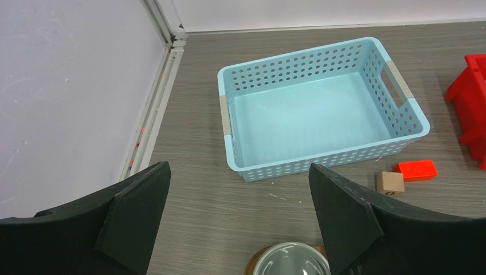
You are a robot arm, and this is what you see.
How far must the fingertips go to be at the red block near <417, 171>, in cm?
That's about 35.7 cm.
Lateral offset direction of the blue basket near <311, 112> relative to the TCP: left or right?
The answer is right.
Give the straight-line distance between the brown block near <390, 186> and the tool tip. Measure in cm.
32.0 cm.
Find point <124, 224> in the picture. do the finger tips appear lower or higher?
The finger tips are higher in the picture.
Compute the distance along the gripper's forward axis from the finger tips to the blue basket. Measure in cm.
26.6 cm.
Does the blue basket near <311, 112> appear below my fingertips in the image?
No.
